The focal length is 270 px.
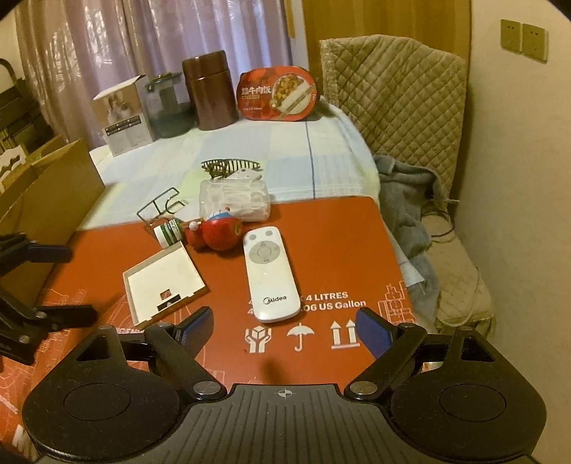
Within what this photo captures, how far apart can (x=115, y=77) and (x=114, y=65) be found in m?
0.089

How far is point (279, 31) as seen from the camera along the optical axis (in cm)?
106.5

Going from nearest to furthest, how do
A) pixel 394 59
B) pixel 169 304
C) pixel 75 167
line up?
pixel 169 304, pixel 75 167, pixel 394 59

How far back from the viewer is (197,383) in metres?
0.059

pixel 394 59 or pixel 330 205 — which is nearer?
pixel 330 205

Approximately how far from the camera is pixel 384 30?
486 mm

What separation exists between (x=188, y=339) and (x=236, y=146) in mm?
468

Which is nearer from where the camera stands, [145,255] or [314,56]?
[145,255]

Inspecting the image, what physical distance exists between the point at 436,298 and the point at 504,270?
11.55 inches

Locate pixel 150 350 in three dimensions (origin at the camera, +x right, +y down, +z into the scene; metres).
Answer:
(-0.047, 0.036, 0.079)

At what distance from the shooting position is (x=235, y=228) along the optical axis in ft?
0.913

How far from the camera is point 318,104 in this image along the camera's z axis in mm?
560

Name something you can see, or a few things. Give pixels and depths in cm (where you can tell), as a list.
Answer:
- cardboard box (50, 200)
- white carton (123, 116): 53.0 cm
- clear plastic box (234, 198)
- red meal tray (278, 96): 53.4 cm
- glass jar (168, 107)
- quilted chair (393, 107): 58.8 cm

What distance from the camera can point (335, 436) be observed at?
42mm

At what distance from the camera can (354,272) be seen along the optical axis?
25.7 centimetres

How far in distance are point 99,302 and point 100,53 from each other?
1698 millimetres

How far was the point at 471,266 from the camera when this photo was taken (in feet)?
1.988

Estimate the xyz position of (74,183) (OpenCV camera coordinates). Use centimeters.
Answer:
(-39.5, -11.8, 37.3)
